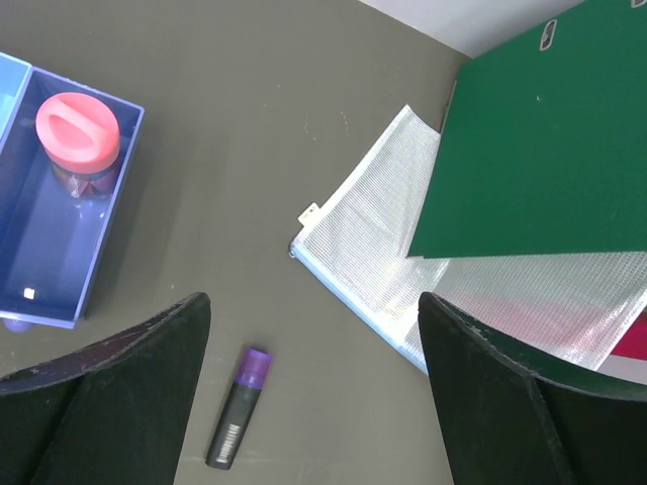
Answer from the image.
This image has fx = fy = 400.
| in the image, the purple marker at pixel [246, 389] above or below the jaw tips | below |
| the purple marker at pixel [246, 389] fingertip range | 0.24 m |
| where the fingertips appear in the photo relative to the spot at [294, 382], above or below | above |
